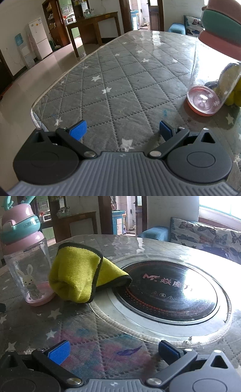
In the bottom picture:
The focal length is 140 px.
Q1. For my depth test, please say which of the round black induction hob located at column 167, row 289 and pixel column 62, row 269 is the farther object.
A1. The round black induction hob located at column 167, row 289, by depth.

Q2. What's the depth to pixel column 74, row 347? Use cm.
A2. Looks like 16.8 cm.

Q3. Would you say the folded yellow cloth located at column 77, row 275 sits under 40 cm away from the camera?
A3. yep

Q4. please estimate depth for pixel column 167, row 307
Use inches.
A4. I'd say 9.2 in.

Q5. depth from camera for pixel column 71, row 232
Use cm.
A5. Looks like 279.7 cm.

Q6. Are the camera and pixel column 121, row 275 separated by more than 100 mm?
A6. yep

